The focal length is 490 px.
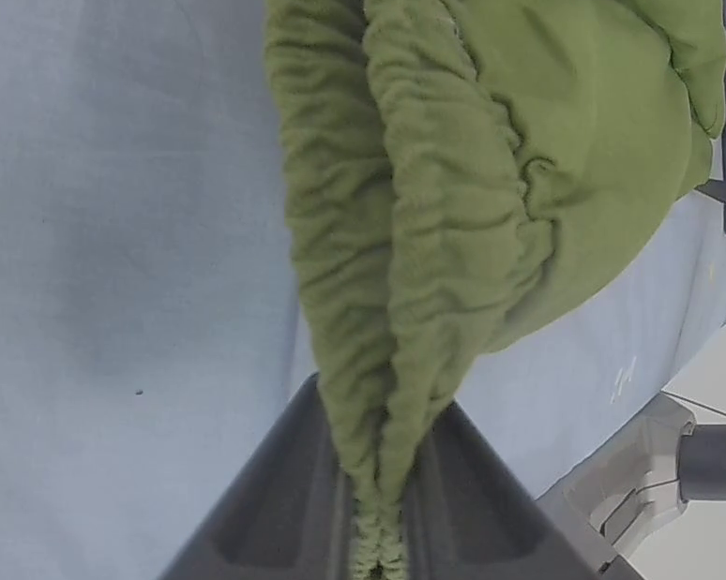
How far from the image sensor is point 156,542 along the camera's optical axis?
144 mm

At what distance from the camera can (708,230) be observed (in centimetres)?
52.7

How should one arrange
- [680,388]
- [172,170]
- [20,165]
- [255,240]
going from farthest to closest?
[680,388] > [255,240] > [172,170] > [20,165]

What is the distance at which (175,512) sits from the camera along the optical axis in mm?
146

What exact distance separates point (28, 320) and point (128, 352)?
2.7 centimetres

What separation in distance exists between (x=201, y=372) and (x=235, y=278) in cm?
2.8

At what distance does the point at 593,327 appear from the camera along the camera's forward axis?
316 mm

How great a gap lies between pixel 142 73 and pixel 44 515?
12.0cm

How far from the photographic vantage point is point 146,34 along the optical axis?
97 millimetres

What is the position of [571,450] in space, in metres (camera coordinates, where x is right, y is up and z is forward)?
(0.152, -0.126, 0.357)

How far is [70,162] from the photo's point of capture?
98mm

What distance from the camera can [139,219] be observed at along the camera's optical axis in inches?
4.44

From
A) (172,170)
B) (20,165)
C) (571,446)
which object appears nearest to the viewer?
(20,165)

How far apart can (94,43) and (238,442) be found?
0.120 meters

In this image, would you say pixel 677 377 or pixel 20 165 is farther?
pixel 677 377

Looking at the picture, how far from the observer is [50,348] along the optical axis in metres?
0.108

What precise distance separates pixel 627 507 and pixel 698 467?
0.104m

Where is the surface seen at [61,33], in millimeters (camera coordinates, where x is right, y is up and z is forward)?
(-68, 51, 86)

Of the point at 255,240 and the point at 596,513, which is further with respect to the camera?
the point at 596,513

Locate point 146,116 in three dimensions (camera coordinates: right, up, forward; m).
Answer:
(-0.052, 0.039, 0.105)

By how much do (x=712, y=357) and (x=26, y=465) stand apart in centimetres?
85.3

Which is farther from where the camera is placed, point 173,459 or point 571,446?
point 571,446

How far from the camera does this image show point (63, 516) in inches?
4.85
